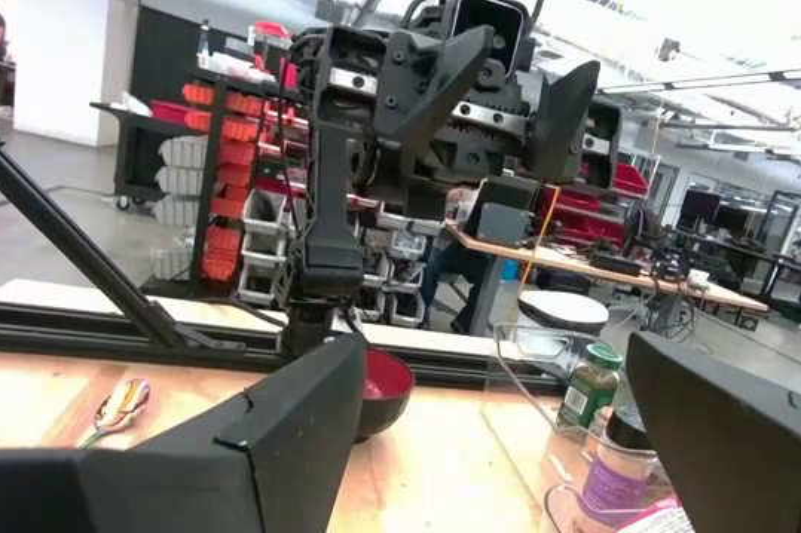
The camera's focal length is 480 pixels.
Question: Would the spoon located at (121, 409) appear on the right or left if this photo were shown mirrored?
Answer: right

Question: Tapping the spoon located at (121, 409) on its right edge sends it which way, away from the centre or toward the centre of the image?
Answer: away from the centre

